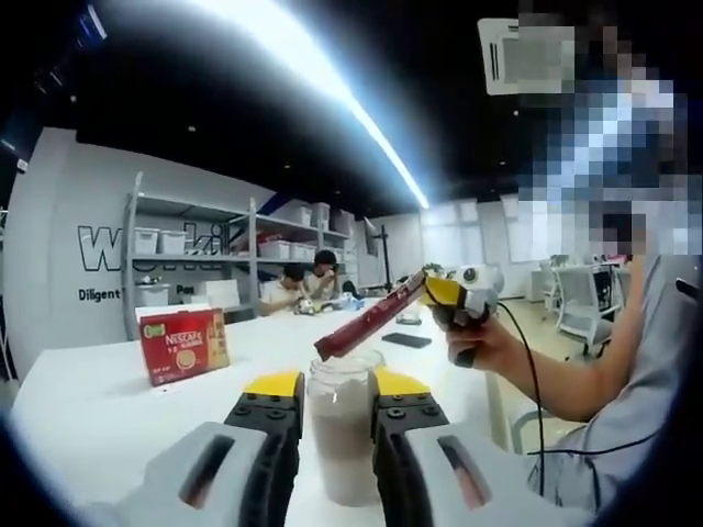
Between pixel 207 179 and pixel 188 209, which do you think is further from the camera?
pixel 207 179

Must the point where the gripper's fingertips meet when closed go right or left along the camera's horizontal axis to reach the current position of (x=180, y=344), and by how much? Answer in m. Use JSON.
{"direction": "left", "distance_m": 0.386}

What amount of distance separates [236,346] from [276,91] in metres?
2.05

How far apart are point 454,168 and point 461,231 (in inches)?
68.23

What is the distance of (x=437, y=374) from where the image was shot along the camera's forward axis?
17.32 inches

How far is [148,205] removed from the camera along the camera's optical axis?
1.67 meters

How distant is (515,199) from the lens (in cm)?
397.5

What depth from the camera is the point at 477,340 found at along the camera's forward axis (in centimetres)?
27.8

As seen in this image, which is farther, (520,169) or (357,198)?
(357,198)

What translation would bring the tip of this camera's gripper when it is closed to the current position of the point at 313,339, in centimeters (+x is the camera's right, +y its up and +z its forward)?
(-11.3, -22.7, 71.3)

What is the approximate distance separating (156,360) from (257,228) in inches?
122.82

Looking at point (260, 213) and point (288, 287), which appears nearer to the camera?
point (288, 287)

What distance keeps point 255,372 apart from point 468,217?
5232mm

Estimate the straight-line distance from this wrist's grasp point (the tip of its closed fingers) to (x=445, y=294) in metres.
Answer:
0.18

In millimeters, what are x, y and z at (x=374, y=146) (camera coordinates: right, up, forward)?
(393, 1579, 2773)

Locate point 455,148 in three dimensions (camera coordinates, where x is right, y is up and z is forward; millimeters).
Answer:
(1590, 1677, 2745)

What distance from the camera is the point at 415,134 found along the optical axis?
245.9 centimetres

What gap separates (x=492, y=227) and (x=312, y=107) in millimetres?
4356

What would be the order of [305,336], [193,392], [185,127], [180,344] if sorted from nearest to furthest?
1. [193,392]
2. [180,344]
3. [305,336]
4. [185,127]

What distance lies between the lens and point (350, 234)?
200.40 inches

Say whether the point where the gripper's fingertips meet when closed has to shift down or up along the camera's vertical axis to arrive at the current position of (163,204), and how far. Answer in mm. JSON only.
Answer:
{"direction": "up", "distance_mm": 667}

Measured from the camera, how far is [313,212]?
13.299 feet

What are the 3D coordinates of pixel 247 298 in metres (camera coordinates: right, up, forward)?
(-1.261, -0.421, 2.832)

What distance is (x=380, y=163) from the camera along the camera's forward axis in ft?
10.61

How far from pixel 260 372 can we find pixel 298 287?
6.390ft

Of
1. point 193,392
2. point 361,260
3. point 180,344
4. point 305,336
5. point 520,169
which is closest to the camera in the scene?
point 193,392

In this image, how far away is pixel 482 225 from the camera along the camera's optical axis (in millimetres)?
4413
